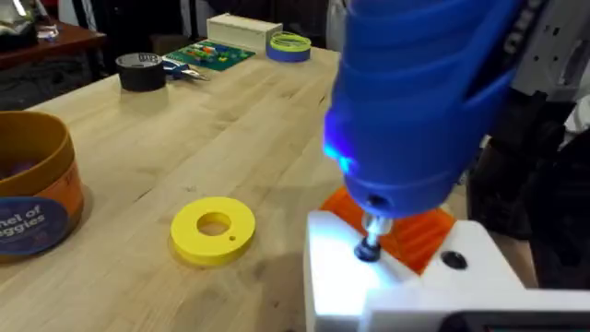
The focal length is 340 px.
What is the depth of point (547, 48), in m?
0.324
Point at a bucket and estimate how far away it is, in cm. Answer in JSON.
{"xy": [32, 188], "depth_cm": 29.2}
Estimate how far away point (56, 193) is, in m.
0.317
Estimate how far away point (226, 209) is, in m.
0.385
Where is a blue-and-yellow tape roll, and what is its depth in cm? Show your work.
Pixel: (288, 44)
Edge pixels: (267, 45), (310, 49)
Span in pixels = sqrt((310 - 267)^2 + (49 - 45)^2) = 43 px
Real span ≈ 11.1 cm
Depth = focal length * real span / span in pixels = 340 * 11.1 / 43 = 87.8 cm
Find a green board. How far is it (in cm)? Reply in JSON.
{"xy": [207, 55], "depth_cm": 83.3}
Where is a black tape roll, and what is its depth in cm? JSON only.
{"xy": [141, 70], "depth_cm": 63.8}
